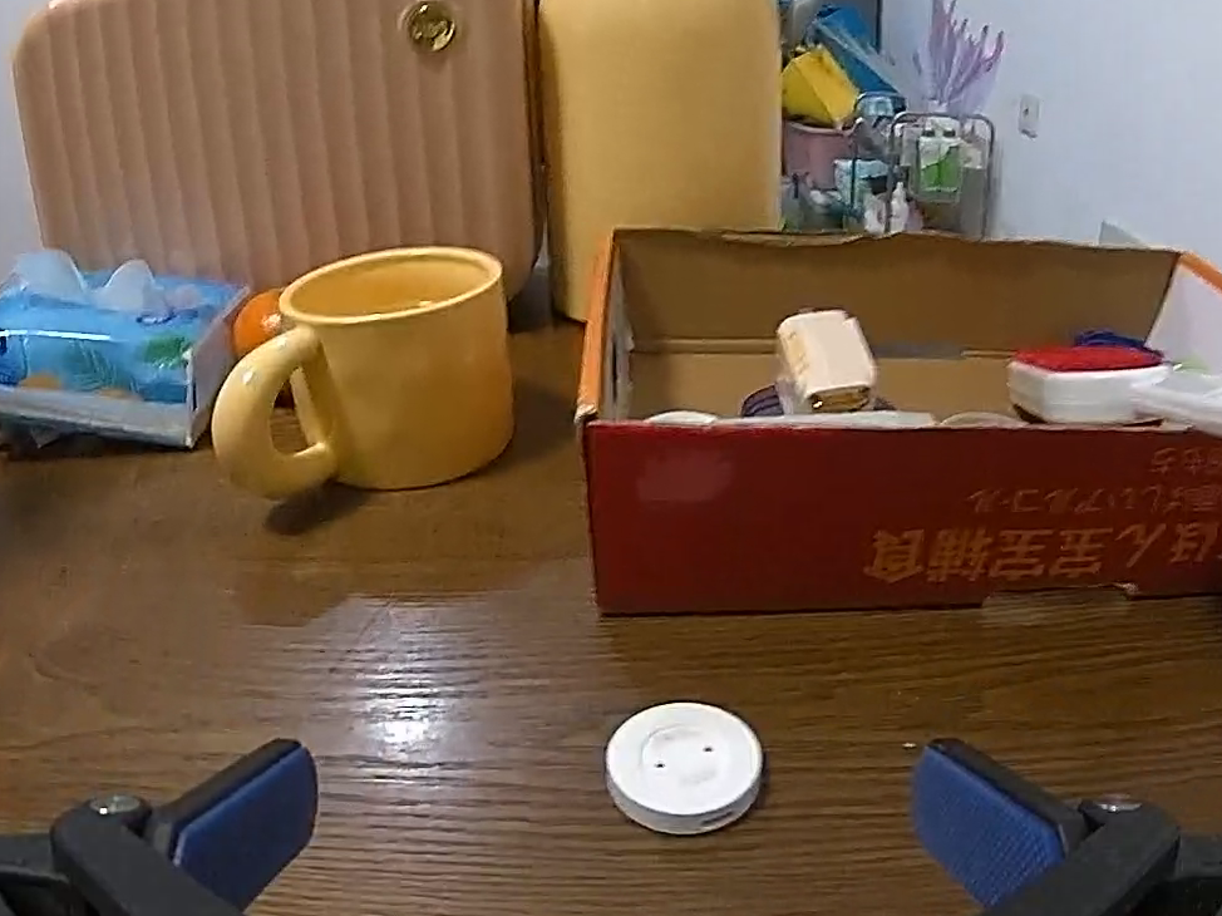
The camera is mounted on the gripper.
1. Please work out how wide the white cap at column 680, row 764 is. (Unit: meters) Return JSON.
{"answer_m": 0.040}
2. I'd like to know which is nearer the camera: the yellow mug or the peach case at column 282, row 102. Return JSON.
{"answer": "yellow mug"}
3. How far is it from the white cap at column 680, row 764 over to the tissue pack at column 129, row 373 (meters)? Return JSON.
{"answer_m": 0.318}
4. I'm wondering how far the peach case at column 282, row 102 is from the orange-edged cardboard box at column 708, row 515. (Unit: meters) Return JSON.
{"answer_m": 0.342}
